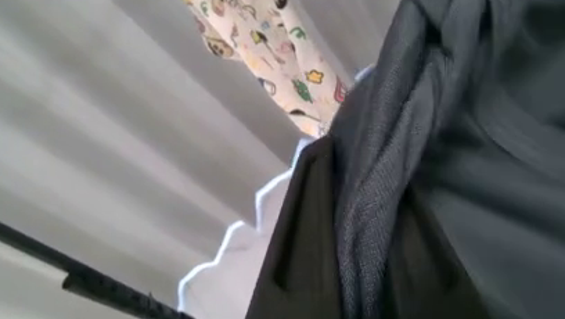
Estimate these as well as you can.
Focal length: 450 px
range to pixel (x=122, y=4) - 1.1m
further back: pixel (x=60, y=90) or pixel (x=209, y=183) - pixel (x=209, y=183)
pixel (x=97, y=237) depth from viewpoint - 1.4m
estimated 3D distance, pixel (x=60, y=90) to pixel (x=238, y=201) - 0.7m
